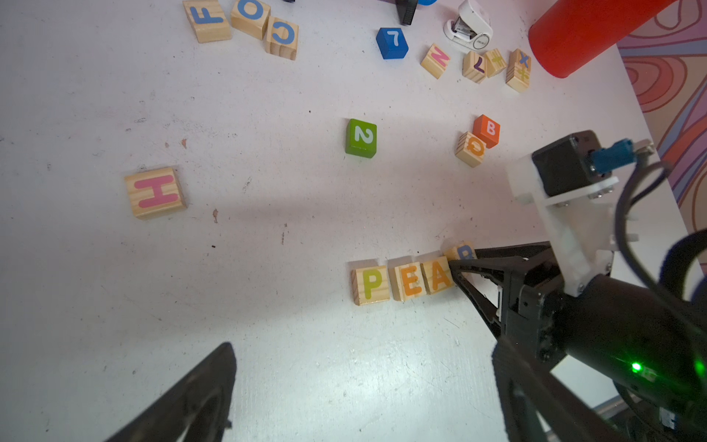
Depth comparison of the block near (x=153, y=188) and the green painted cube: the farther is the green painted cube.
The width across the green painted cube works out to 3.1 centimeters.
